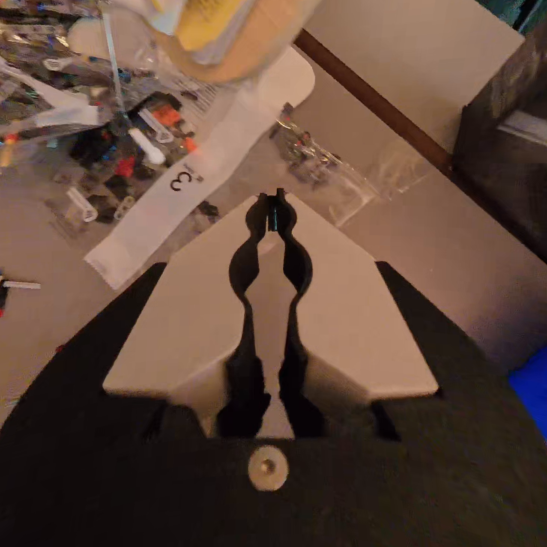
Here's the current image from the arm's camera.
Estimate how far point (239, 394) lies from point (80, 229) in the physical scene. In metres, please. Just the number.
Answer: 0.197
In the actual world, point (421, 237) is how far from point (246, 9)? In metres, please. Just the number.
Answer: 0.243
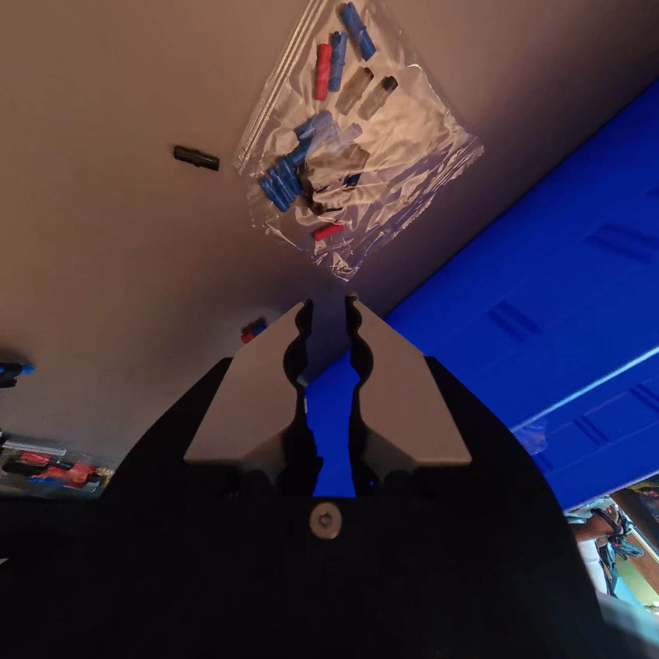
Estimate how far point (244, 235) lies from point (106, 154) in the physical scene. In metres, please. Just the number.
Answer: 0.058
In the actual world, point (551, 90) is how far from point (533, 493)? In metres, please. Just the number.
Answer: 0.167
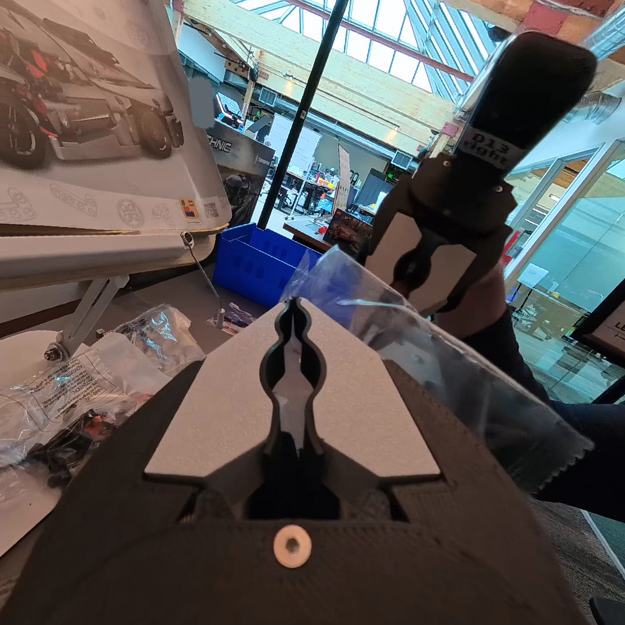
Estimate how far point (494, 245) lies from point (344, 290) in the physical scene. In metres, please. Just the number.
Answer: 0.135
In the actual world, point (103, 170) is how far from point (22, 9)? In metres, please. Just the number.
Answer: 0.080
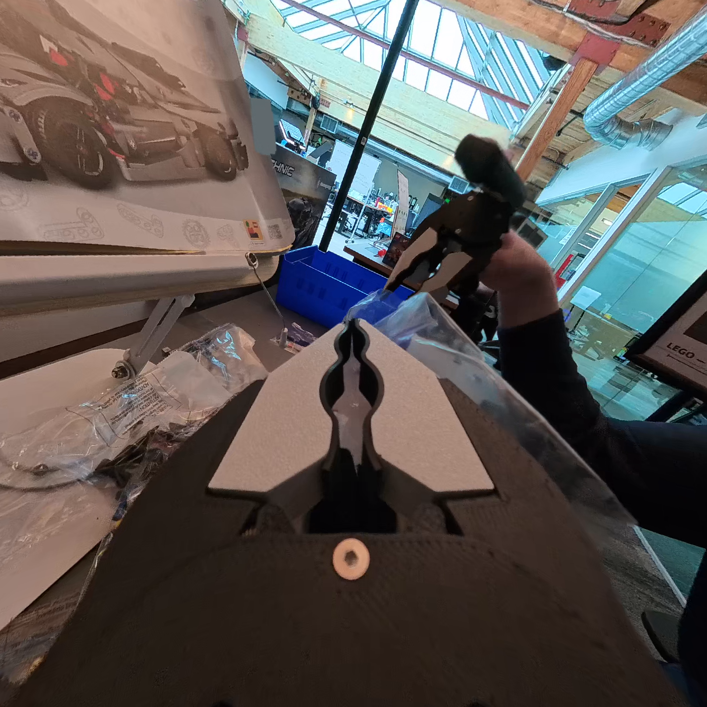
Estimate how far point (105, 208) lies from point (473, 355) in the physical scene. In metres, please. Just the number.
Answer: 0.199
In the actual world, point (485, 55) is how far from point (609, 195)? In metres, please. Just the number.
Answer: 2.807
